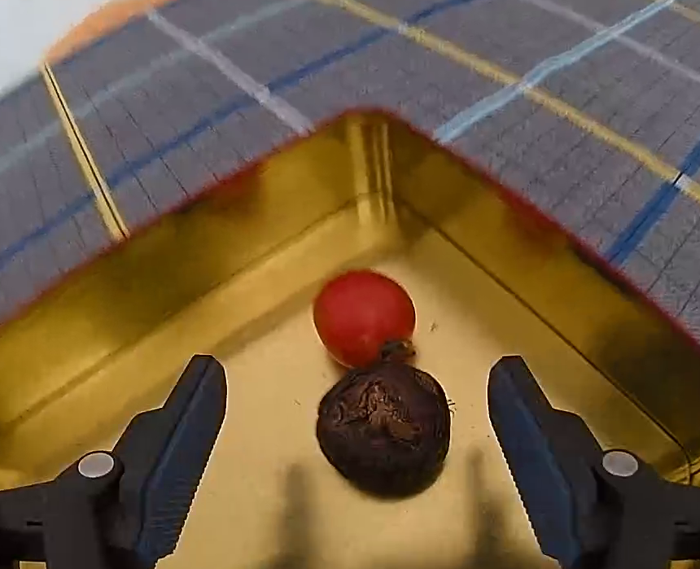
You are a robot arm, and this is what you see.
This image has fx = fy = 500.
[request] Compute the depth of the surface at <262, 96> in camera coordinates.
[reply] ~27.4 cm
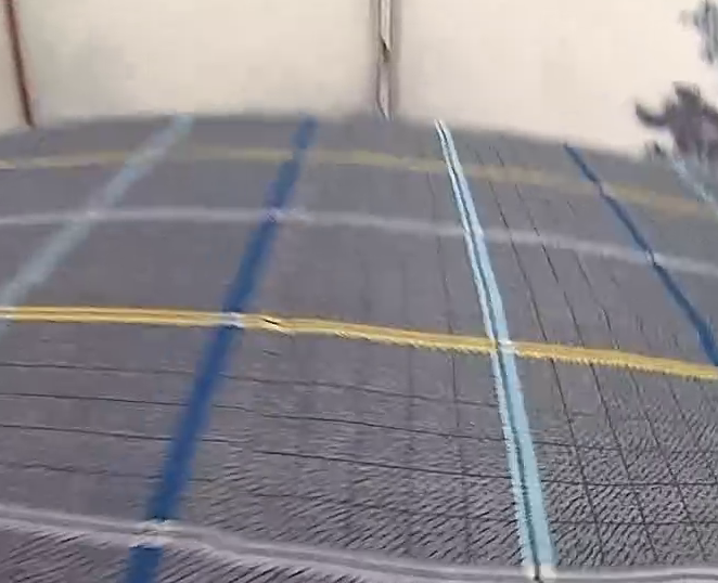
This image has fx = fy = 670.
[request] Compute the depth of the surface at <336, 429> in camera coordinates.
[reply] ~20.6 cm
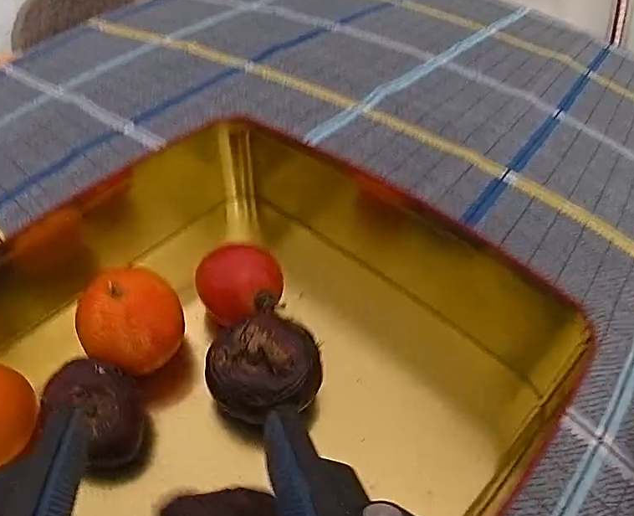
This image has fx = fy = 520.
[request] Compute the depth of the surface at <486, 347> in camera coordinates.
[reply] ~18.9 cm
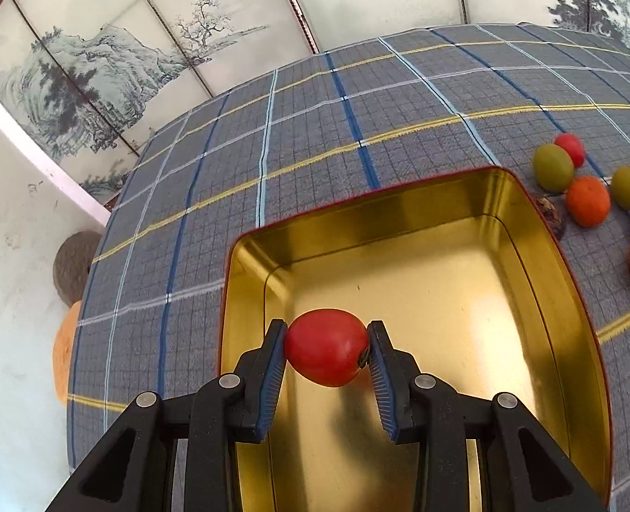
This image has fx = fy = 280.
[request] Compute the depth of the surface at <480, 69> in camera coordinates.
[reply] ~25.8 cm
